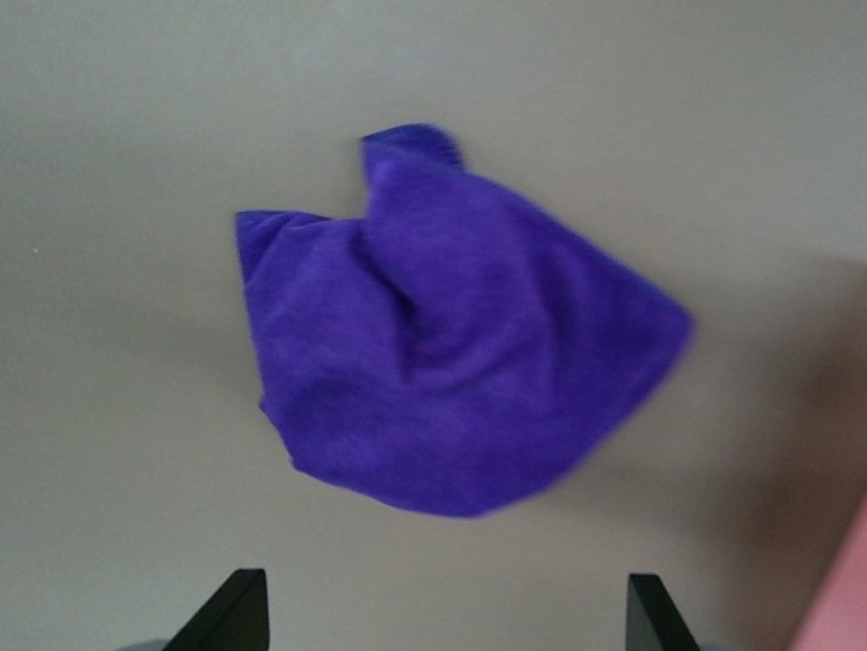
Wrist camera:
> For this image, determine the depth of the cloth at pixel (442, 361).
Looks like 11.3 inches.
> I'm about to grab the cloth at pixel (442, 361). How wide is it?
It measures about 8.2 inches.
